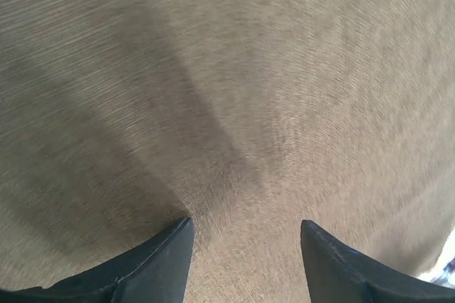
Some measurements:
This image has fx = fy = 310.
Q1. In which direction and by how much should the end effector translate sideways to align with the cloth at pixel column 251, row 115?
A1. right 0.3 cm

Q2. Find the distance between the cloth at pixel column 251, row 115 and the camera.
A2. 13.7 cm

